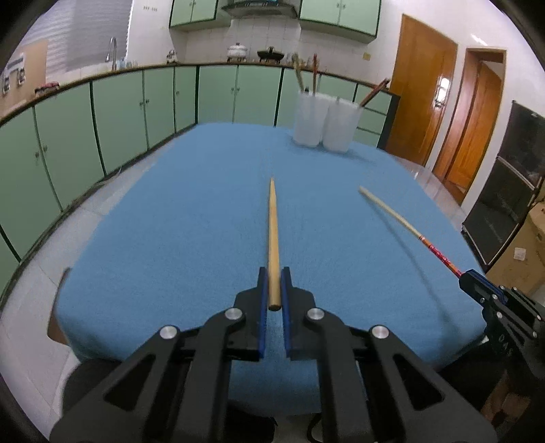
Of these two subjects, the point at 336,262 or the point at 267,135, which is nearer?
the point at 336,262

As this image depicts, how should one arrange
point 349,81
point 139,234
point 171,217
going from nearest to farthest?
point 139,234
point 171,217
point 349,81

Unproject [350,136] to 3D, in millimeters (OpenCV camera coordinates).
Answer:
(182, -207, 446)

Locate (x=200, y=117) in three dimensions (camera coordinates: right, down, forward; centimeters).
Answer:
(-84.6, -122.9, 209.4)

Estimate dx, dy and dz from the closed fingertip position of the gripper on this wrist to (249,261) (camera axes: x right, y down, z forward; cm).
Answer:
(-2.3, 0.1, 6.4)

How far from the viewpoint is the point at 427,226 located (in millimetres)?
285

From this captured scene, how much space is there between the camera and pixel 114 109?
952 mm

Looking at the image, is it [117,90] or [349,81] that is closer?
[117,90]

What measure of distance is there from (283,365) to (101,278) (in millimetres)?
182

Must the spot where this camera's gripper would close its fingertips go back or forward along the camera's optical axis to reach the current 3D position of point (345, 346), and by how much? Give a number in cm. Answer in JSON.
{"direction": "back", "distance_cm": 7.4}

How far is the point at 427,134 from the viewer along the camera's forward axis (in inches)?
82.73

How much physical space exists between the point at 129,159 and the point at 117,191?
0.372 m

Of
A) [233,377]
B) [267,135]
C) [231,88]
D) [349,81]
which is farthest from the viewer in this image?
[231,88]

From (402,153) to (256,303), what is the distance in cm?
307.9

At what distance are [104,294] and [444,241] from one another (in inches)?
17.86

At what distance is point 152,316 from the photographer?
136 mm

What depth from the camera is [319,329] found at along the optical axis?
0.219 ft

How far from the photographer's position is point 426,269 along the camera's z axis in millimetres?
211

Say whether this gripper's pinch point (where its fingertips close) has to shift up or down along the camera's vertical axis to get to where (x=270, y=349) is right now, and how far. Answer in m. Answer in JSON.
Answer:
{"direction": "down", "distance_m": 0.057}

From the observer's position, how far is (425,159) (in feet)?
7.637

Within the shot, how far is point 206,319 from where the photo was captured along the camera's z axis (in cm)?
14.4

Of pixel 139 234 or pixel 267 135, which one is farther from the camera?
pixel 267 135

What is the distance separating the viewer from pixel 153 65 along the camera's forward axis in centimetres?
111.1

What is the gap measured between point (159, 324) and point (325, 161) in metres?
0.394

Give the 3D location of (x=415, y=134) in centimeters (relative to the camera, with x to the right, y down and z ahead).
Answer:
(191.1, -120.5, 215.8)

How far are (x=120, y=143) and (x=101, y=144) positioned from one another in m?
0.183

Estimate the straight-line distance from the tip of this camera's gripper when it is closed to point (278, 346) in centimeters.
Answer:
5.6
